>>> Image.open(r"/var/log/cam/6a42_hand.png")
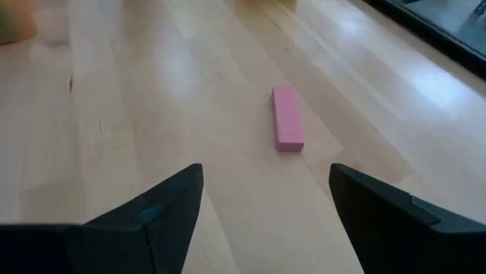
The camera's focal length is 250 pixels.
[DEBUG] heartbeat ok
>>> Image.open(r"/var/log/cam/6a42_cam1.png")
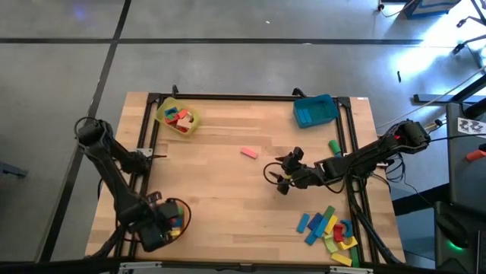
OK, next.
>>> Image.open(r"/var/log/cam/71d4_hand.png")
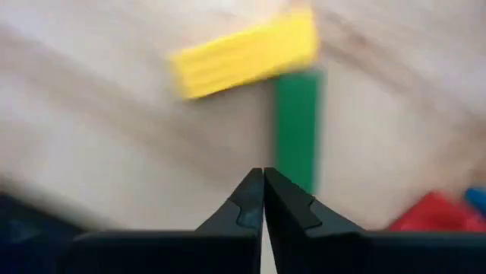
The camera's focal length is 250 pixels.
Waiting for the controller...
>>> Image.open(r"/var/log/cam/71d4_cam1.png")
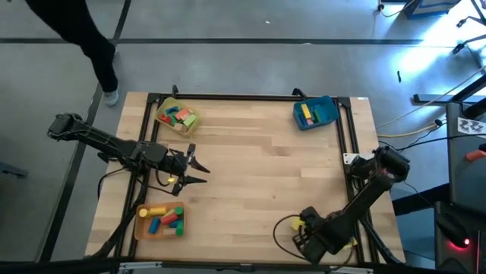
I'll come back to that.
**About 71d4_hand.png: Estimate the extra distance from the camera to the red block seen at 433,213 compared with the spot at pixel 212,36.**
Approximately 1.1 inches.

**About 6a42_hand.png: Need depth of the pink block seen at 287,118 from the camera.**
About 9.7 inches from the camera.

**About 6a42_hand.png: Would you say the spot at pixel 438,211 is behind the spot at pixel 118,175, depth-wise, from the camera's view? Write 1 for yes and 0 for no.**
0

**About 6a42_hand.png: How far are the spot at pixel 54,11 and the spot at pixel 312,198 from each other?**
Looks like 17.6 inches.

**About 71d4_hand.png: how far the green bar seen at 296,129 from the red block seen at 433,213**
They're about 4.2 inches apart.

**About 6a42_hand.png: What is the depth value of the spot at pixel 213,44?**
Estimated at 13.3 inches.

